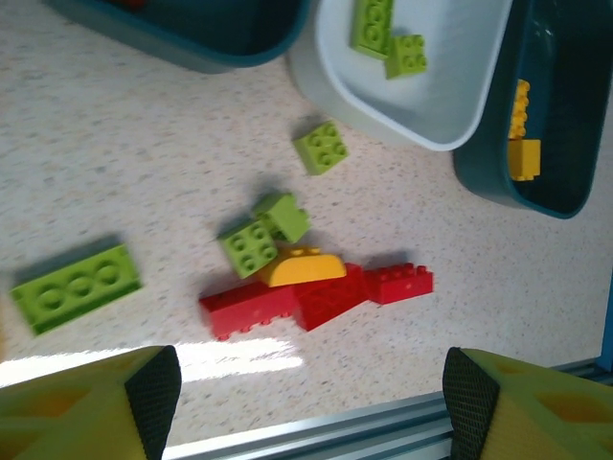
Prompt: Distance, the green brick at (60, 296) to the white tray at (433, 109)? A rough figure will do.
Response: 32 cm

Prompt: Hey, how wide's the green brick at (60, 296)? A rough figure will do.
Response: 3 cm

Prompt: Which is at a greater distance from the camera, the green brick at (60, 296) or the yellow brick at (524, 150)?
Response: The yellow brick

